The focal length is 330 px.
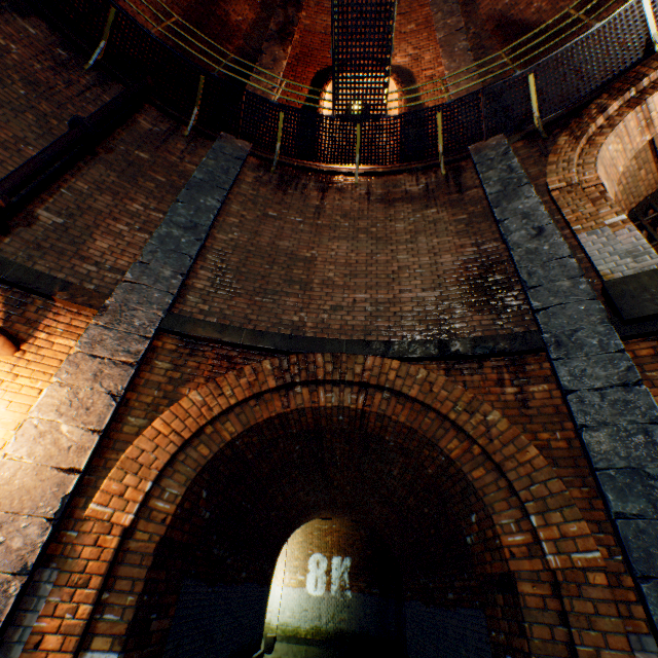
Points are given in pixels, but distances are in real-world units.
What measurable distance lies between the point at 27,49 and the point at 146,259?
14.3 feet

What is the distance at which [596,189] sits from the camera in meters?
5.08

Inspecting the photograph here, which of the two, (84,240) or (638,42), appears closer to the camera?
(84,240)

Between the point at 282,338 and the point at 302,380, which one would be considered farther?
the point at 282,338

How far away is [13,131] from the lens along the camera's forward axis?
15.5 ft

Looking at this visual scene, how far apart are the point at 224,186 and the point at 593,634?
7.33 m

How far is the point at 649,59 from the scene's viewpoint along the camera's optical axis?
5.54 meters

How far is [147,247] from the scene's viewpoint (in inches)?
188

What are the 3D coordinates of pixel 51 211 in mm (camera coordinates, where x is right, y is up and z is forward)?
(-3833, 1628, 4551)

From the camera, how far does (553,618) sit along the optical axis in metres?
2.66

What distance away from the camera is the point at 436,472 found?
4.05m

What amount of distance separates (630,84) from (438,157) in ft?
10.5

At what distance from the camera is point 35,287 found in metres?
3.88

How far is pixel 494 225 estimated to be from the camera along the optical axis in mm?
5562

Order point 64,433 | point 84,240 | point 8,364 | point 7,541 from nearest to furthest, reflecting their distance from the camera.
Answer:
point 7,541 → point 64,433 → point 8,364 → point 84,240

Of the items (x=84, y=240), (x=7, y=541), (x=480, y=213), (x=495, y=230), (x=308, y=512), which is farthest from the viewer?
(x=308, y=512)

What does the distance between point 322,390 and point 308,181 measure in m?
5.12

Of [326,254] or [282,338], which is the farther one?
[326,254]

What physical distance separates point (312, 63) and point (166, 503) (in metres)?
11.0

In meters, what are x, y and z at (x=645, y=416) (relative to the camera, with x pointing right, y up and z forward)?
(2.93, -0.81, 3.04)

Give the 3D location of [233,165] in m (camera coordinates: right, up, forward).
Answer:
(-1.93, 3.32, 6.66)

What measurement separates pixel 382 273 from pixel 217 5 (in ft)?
29.0

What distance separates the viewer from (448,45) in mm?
8539
